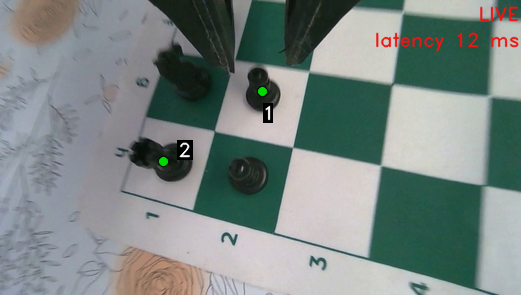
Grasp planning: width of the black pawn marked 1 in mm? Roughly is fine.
15 millimetres
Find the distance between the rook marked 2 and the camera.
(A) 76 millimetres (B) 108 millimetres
B
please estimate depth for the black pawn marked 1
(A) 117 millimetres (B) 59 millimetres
A
